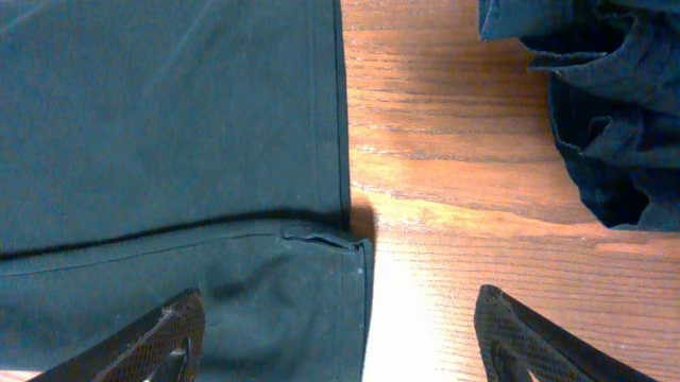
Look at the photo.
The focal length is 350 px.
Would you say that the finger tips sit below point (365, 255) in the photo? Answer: Yes.
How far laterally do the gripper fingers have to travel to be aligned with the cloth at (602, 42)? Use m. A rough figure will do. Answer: It's 0.12 m to the right.
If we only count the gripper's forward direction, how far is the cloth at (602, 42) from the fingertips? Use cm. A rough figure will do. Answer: The cloth at (602, 42) is 10 cm ahead.
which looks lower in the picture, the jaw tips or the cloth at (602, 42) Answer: The jaw tips are lower in the picture.
